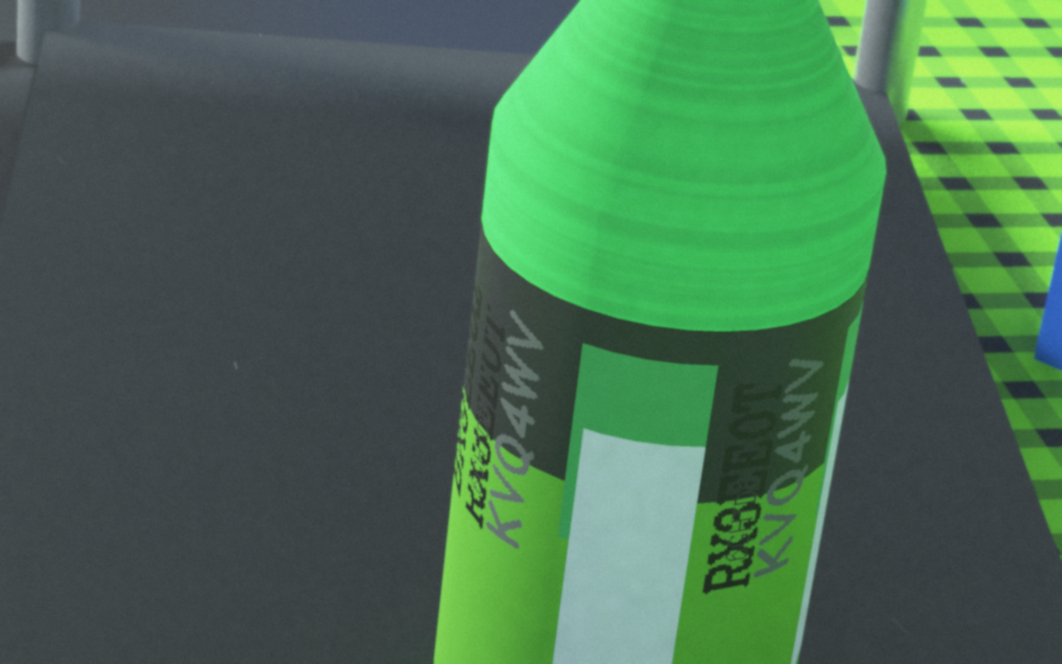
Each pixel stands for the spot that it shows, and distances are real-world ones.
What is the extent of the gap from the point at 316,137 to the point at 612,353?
0.304 m

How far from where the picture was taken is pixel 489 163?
0.492 metres

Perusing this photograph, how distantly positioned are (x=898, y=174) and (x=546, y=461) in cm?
31.5

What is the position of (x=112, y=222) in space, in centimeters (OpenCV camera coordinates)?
(-10.2, -2.7, 71.4)

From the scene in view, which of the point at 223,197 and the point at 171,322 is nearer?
the point at 171,322

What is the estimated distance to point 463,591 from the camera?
52.0 cm

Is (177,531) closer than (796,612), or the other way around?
(796,612)

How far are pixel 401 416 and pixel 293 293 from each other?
0.193 ft

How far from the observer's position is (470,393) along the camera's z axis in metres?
0.507

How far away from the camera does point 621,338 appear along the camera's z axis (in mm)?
475

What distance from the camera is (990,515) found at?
638mm

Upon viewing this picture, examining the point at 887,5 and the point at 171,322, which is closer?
the point at 171,322

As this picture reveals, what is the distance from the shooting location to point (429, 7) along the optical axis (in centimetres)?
87.8

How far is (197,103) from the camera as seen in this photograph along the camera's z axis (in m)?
0.778

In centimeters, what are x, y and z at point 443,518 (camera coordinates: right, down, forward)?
(-1.8, 3.9, 61.4)

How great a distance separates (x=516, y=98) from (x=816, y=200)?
0.177 feet

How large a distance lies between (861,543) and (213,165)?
0.703 feet

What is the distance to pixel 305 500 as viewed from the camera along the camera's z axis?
2.017ft

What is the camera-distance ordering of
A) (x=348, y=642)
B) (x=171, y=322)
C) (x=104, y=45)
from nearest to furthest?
(x=348, y=642) < (x=171, y=322) < (x=104, y=45)

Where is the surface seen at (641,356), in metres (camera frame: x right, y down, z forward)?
(0.018, 0.004, 0.475)

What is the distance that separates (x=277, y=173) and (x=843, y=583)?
0.693 feet

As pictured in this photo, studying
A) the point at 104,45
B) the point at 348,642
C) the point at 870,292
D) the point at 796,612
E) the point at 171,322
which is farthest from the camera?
the point at 104,45

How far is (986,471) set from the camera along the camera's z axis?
654 mm
